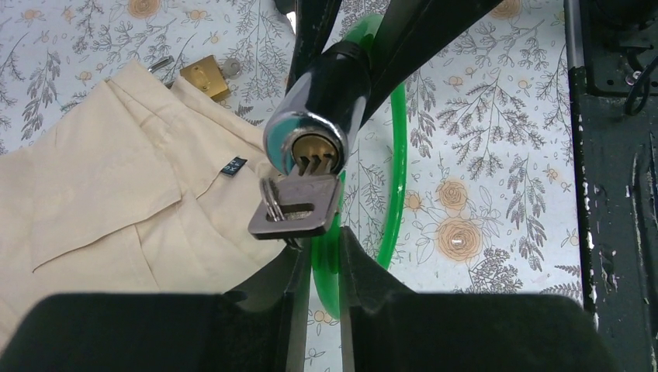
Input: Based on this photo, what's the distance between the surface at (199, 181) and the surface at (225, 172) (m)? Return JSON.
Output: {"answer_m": 0.025}
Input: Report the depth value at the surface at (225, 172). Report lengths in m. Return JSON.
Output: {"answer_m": 0.289}
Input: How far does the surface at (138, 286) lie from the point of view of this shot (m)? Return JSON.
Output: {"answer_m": 0.251}
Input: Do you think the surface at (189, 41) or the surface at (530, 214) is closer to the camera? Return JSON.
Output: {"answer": "surface at (530, 214)"}
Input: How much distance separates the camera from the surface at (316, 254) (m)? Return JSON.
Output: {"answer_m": 0.130}
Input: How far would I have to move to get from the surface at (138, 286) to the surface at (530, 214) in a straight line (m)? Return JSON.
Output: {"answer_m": 0.341}
